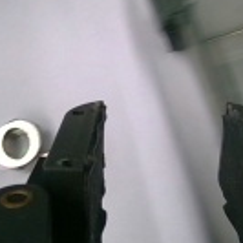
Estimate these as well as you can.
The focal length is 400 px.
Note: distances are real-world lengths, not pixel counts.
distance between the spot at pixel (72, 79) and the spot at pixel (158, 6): 5.5 cm
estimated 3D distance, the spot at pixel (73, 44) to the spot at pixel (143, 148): 6.2 cm
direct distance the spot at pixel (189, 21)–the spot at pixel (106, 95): 5.5 cm
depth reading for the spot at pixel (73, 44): 19.5 cm
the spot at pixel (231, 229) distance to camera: 16.8 cm
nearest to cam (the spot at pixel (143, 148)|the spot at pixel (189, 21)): the spot at pixel (189, 21)
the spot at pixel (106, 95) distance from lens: 18.7 cm
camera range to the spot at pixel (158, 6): 16.3 cm
